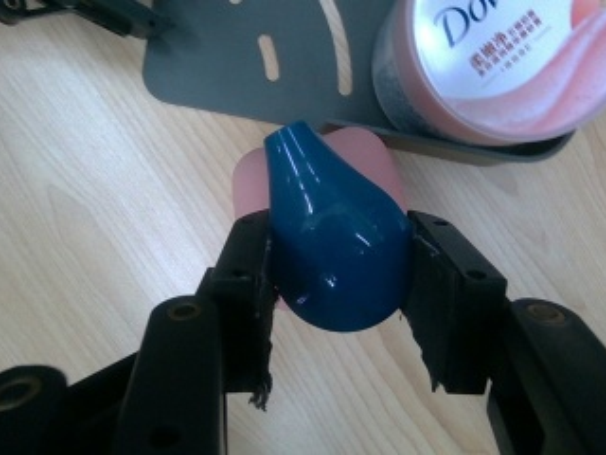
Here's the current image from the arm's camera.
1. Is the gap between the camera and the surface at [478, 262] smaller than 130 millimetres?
Yes
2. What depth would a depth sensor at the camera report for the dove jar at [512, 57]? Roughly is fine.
About 162 millimetres
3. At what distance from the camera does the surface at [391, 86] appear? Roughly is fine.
About 196 millimetres
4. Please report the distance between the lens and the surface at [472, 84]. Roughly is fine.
About 163 millimetres
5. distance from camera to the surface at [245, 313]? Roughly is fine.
About 76 millimetres
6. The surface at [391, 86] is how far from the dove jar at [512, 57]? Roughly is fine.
About 53 millimetres
